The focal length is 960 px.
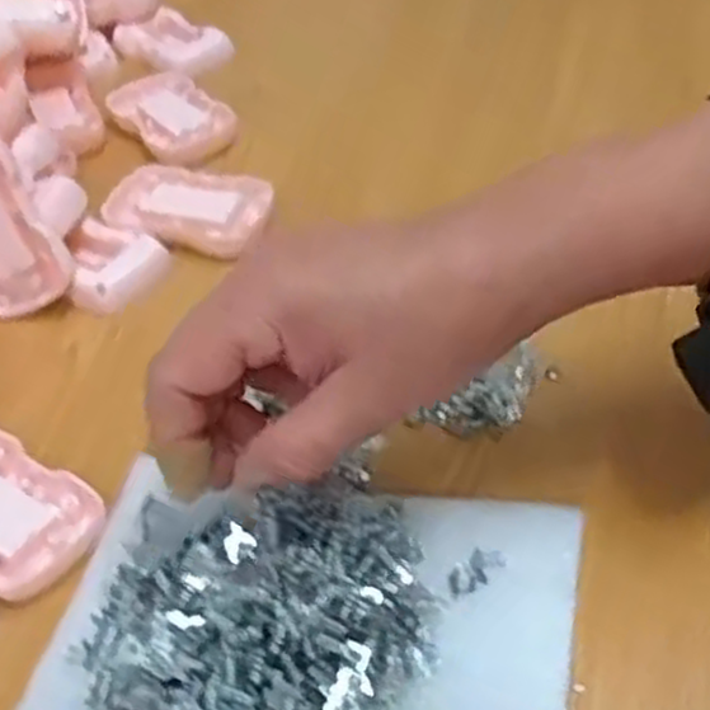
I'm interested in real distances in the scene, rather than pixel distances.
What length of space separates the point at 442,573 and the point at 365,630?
44 mm

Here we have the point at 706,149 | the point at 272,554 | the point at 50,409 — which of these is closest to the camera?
the point at 706,149

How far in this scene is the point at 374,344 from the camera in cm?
30.2

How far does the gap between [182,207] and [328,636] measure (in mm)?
303

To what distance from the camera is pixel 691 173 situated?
0.994 feet

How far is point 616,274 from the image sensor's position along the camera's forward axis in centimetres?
30.9

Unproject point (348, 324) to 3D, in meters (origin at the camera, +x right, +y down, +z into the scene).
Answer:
(-0.002, -0.009, 0.300)

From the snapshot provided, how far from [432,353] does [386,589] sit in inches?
3.80

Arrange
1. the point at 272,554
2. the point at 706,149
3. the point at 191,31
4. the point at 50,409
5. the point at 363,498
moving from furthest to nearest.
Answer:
the point at 191,31 → the point at 50,409 → the point at 363,498 → the point at 272,554 → the point at 706,149

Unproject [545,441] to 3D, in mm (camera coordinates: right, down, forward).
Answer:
(83, 37, 412)

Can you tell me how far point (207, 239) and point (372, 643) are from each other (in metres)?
0.269

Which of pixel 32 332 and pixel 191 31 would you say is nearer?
pixel 32 332

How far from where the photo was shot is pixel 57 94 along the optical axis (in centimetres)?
64.8

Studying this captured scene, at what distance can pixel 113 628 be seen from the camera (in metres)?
0.342

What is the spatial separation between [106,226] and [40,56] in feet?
0.644

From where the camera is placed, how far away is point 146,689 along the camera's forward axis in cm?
31.1

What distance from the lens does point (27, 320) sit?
19.66 inches

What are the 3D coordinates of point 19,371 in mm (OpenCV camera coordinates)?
(-167, 9, 484)

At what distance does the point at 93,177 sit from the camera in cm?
62.3

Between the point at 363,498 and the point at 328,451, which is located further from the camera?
the point at 363,498

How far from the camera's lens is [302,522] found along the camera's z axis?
35.9cm

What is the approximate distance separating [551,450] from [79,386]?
0.234 meters

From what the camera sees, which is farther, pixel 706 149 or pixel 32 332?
pixel 32 332
